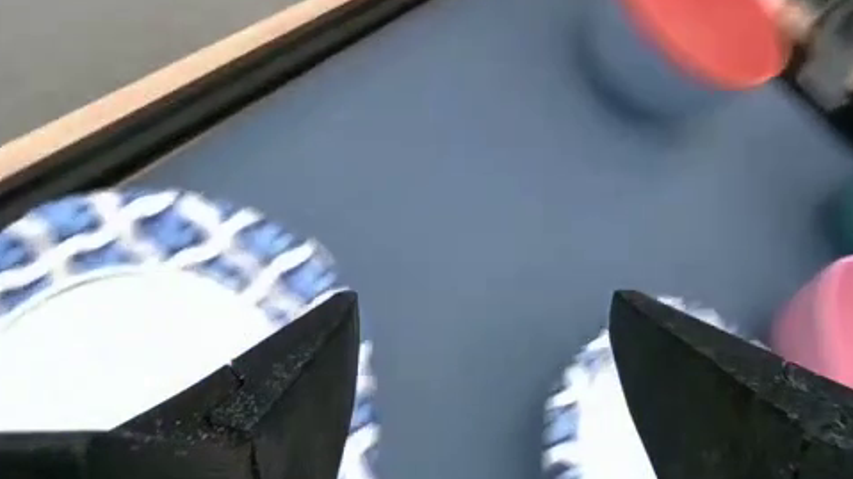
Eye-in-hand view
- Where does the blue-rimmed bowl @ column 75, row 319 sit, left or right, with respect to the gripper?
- Left.
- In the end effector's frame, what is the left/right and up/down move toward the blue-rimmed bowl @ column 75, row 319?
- Left: 16.1 cm, down: 6.7 cm.
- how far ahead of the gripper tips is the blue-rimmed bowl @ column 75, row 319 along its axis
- ~11.3 cm.
